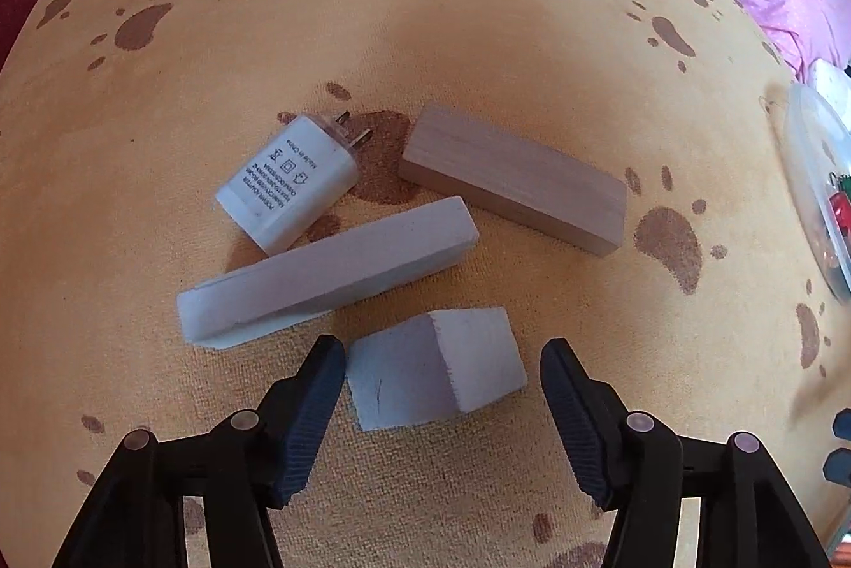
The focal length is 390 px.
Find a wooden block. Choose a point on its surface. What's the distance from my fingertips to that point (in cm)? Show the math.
Where the fingertips would meet: pixel (440, 343), depth ≈ 13.1 cm
Wooden block: pixel (514, 179), depth ≈ 14.0 cm
Forward = object depth - fingertip depth = 14.0 - 13.1 = 0.9 cm
Right of the fingertips ≈ 2.7 cm
Down from the fingertips ≈ -5.7 cm
Total distance = sqrt(forward^2 + right^2 + down^2) = sqrt(0.9^2 + 2.7^2 + (-5.7)^2) = 6.4 cm
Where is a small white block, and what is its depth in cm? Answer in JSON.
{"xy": [433, 370], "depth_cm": 10.1}
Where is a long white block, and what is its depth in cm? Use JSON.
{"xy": [325, 268], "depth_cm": 10.3}
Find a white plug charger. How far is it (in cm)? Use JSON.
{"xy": [288, 181], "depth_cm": 11.8}
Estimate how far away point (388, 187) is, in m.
0.146
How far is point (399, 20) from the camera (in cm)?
17.7
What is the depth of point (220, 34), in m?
0.158
